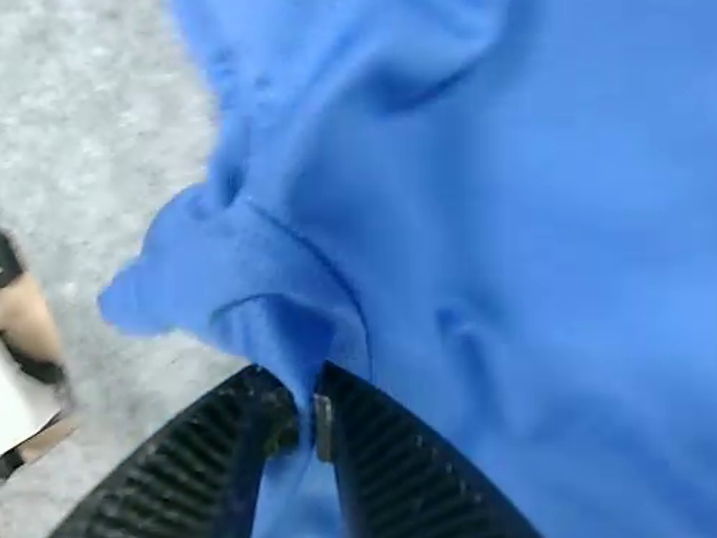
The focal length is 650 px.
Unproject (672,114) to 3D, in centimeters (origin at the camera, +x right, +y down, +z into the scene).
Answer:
(5.7, -2.8, 12.3)

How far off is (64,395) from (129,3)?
0.462 feet

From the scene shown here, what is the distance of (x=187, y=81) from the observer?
0.510ft

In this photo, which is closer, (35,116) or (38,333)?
(35,116)

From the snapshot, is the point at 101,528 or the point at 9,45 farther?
the point at 9,45

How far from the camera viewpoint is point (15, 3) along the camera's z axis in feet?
0.518

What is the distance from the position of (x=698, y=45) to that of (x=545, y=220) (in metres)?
0.041

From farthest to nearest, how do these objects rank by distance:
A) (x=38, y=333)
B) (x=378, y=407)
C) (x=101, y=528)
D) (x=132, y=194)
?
1. (x=38, y=333)
2. (x=132, y=194)
3. (x=378, y=407)
4. (x=101, y=528)

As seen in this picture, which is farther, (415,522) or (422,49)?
(422,49)

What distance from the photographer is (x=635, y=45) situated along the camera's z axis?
11.9 cm

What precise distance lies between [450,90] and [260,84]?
40 millimetres

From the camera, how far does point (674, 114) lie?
12.3cm

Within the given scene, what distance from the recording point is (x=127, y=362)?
0.212m

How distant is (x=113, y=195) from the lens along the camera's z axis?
0.179 m

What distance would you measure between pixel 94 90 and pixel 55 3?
0.068 feet

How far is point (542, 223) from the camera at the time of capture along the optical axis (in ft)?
0.455

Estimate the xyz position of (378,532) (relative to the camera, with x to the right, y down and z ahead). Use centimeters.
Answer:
(0.3, 3.6, 8.8)

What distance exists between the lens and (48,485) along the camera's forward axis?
0.852 feet

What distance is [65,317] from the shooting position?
0.209 m

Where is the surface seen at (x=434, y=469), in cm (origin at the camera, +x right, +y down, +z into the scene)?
(1.2, 3.1, 10.0)

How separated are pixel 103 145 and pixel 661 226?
134mm

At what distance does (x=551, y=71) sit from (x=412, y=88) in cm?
2.6

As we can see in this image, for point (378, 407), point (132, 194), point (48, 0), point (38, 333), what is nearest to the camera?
point (378, 407)
